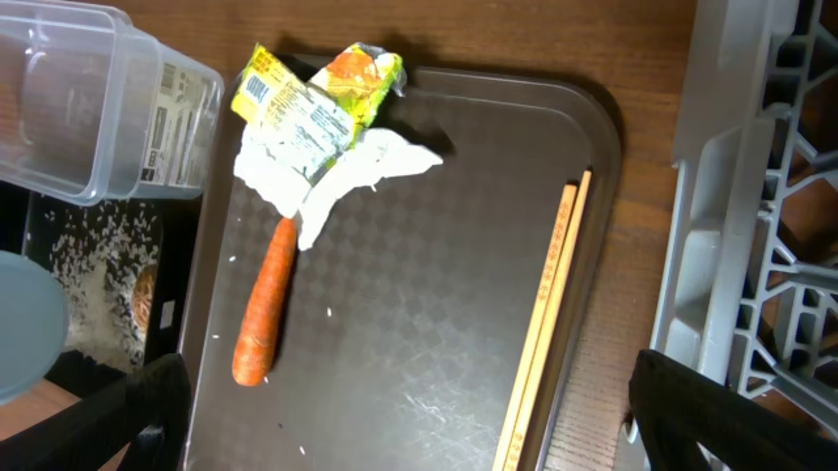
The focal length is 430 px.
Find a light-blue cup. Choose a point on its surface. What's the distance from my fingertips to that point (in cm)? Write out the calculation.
Where the fingertips would meet: pixel (414, 389), depth ≈ 9.5 cm
Light-blue cup: pixel (33, 305), depth ≈ 27.9 cm
Forward = object depth - fingertip depth = 27.9 - 9.5 = 18.4 cm
Right of the fingertips ≈ -25.3 cm
Down from the fingertips ≈ 1.3 cm
Distance = √(forward² + right² + down²) = √(18.4² + (-25.3)² + 1.3²) = 31.3 cm
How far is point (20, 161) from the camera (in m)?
0.34
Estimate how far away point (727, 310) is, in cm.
14.8
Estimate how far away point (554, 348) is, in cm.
25.8
